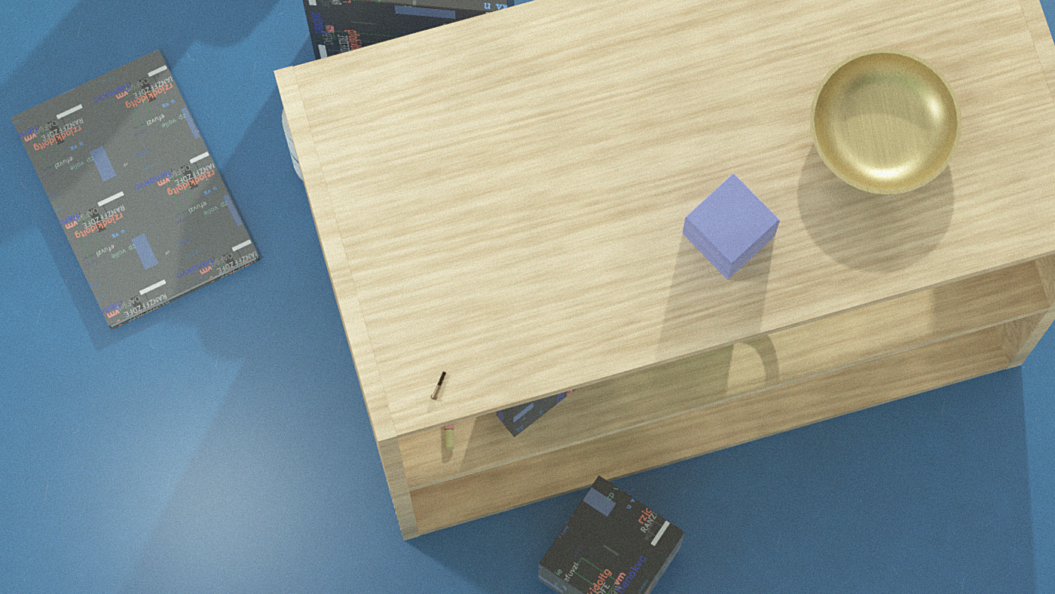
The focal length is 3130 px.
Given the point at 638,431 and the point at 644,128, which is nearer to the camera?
the point at 644,128

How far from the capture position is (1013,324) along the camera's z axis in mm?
2479

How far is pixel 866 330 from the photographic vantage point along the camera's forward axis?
2335 millimetres

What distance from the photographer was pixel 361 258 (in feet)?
6.992

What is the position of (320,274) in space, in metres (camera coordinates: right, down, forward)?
(-0.170, -0.019, 2.575)

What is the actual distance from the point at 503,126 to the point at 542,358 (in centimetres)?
16.6

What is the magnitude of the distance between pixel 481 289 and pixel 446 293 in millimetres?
24

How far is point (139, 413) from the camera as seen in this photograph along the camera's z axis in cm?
254.9

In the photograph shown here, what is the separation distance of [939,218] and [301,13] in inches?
27.75

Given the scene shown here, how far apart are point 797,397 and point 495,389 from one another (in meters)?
0.491

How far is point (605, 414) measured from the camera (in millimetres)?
2321

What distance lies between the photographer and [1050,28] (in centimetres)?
262.3

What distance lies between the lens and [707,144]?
2.149 metres

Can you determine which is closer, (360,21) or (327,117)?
(327,117)

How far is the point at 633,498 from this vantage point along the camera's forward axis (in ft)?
8.004

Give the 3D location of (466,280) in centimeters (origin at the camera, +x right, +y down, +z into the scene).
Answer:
(-4.1, -1.2, 212.8)

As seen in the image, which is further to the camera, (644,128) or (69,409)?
(69,409)
